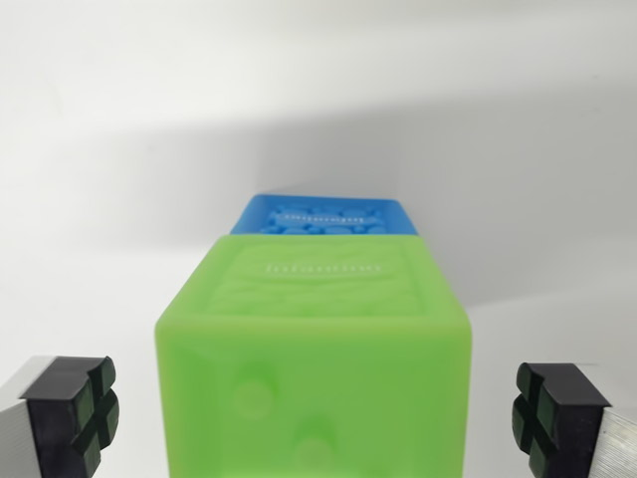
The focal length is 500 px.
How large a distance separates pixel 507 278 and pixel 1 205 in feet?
0.63

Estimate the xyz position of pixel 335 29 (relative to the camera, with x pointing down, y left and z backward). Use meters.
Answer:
(-0.071, -0.003, -0.169)

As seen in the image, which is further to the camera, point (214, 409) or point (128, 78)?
point (128, 78)

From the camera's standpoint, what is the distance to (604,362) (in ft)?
0.67

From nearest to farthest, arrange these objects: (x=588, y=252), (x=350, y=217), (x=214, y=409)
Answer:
1. (x=214, y=409)
2. (x=350, y=217)
3. (x=588, y=252)

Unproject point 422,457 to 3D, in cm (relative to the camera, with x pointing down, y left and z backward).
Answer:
(3.9, -1.7, -9.0)

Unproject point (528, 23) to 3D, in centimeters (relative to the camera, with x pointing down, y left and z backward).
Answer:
(-7.2, -6.7, -16.8)

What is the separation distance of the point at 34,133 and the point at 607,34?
200mm

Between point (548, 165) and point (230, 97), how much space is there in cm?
11.6

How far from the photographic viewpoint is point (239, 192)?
18.6 cm

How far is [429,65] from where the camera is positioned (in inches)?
6.78

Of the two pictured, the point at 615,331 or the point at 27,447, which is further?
the point at 615,331

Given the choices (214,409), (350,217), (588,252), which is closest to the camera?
(214,409)

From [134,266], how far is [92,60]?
75 mm

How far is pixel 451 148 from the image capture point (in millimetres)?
180

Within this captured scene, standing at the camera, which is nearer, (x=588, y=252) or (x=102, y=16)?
(x=102, y=16)

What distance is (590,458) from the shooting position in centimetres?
9.6

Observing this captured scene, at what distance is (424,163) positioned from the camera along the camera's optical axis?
7.17 inches

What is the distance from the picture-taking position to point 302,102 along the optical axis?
6.93 inches

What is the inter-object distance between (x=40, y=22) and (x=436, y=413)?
174mm

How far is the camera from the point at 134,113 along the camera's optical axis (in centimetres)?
17.8

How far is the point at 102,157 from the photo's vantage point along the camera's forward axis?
18.2cm

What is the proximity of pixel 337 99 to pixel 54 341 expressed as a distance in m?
0.15
